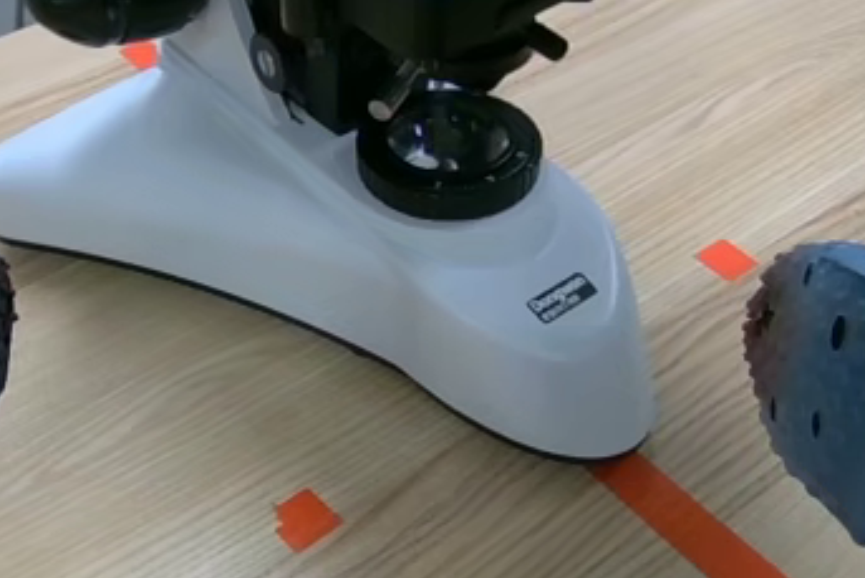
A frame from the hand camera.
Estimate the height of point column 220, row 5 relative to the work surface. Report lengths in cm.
11.4 centimeters.

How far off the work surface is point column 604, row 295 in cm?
5.5 centimeters.

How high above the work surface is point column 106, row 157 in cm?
5.7 centimeters.

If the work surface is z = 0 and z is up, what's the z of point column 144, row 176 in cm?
5.5 centimeters.

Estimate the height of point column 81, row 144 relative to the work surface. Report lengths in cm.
5.8 centimeters.

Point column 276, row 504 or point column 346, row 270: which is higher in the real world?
Point column 346, row 270.

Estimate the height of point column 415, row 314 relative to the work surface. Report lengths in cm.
4.8 centimeters.

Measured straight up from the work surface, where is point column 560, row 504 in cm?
0.0 centimeters.

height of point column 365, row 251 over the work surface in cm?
6.1 centimeters.

